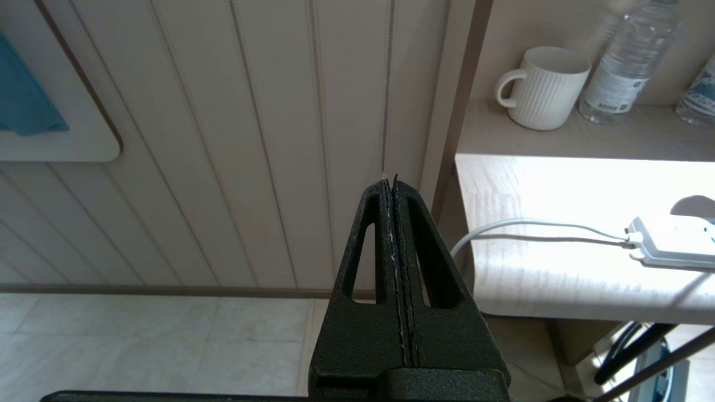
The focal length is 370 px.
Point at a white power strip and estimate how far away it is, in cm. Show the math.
Location: (671, 239)
Opposite edges: (669, 265), (675, 215)
Span in the image = sqrt((675 - 669)^2 + (265 - 215)^2) = 50 px
Physical span ≈ 5.5 cm
Distance from the camera = focal length * physical span / span in the image = 370 * 5.5 / 50 = 40.7 cm
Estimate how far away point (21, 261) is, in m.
0.992
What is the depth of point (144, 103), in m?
0.635
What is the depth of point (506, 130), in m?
0.534
